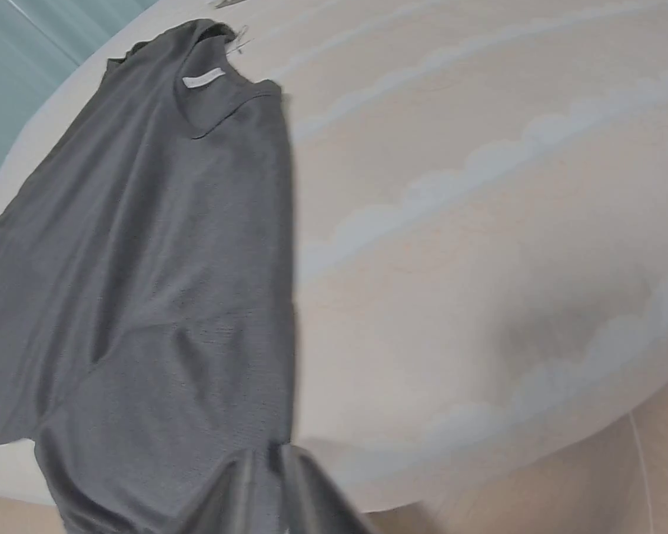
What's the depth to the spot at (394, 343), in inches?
3.8 inches
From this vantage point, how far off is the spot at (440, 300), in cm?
9.9 centimeters
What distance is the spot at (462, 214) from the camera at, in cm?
10.9 centimeters
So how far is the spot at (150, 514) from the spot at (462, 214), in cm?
18.7 centimeters
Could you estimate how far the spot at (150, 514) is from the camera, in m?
0.099 meters
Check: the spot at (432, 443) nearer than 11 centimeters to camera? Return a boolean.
true
